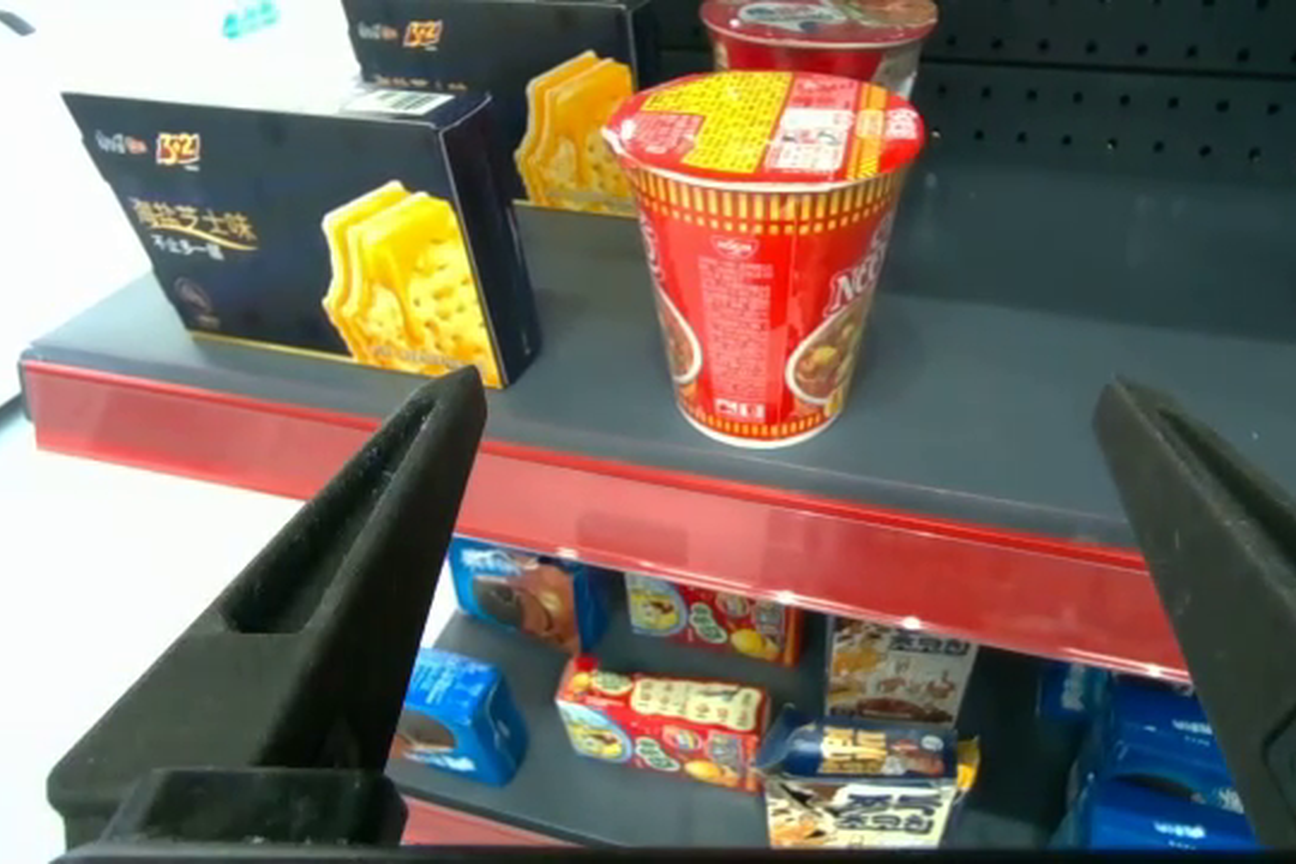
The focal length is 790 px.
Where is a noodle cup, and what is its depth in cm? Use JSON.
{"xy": [771, 253], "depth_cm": 22.2}
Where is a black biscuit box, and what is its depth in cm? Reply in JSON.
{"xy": [320, 229], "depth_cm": 27.9}
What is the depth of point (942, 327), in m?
0.329
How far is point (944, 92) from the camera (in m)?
0.433
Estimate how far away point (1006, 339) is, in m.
0.322
